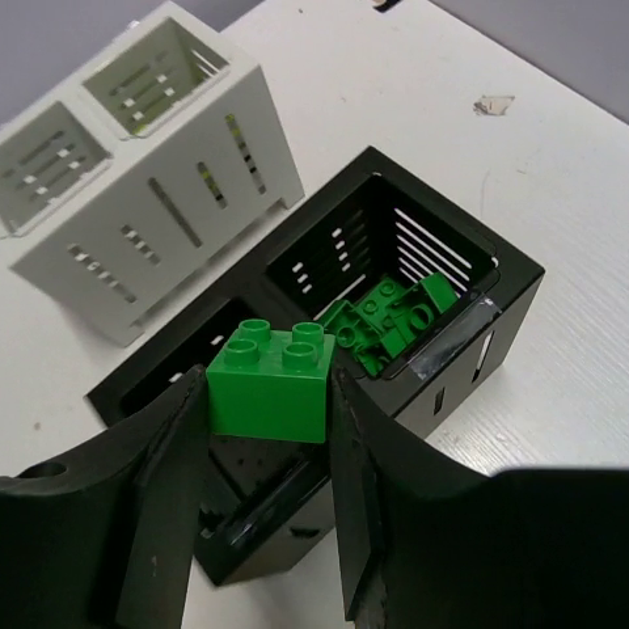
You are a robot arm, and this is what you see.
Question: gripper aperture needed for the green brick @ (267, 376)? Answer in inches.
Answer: 1.2

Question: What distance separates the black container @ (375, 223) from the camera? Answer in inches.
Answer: 11.2

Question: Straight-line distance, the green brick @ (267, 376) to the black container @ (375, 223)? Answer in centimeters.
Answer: 18.2

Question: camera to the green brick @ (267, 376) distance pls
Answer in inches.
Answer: 4.9

